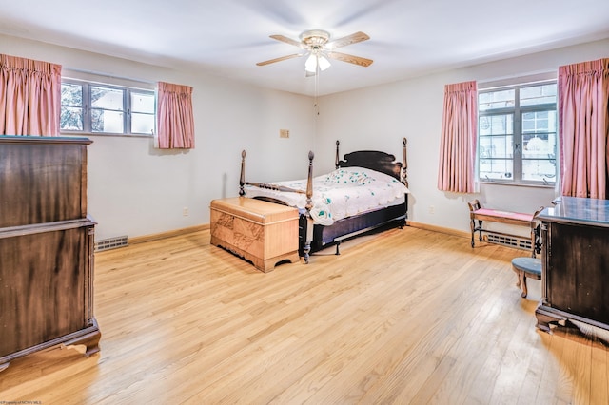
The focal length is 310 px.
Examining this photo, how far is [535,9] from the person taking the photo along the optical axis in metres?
2.61

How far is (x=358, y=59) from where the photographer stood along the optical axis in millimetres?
3072

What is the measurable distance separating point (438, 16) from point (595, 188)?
2.49 meters

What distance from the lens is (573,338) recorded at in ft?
6.37

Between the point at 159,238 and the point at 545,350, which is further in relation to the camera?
the point at 159,238

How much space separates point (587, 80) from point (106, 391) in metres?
4.95

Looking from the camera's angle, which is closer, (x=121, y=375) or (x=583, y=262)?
(x=121, y=375)

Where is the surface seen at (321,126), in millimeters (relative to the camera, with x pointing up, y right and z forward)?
(1551, 341, 6254)

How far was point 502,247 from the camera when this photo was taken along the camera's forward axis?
13.0ft

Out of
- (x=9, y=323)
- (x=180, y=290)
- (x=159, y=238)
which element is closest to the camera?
(x=9, y=323)

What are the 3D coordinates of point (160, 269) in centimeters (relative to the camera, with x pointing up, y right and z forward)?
(-70, -150, 317)

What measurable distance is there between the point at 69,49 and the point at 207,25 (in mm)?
1848

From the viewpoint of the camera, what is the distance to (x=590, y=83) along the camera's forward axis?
3275 millimetres

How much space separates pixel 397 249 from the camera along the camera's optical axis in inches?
152

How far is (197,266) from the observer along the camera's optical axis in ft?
10.6

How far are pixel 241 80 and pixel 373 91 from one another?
2252 millimetres

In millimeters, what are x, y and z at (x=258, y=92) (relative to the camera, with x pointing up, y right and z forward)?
(1908, -801, 5297)

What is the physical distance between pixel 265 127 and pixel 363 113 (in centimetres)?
176

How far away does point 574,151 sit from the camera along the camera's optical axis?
3.39 meters

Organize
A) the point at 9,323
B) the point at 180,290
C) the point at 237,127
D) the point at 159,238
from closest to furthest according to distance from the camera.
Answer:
the point at 9,323, the point at 180,290, the point at 159,238, the point at 237,127

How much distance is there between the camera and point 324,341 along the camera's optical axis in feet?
6.33

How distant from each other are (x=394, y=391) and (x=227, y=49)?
368 cm

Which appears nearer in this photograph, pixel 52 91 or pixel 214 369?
pixel 214 369
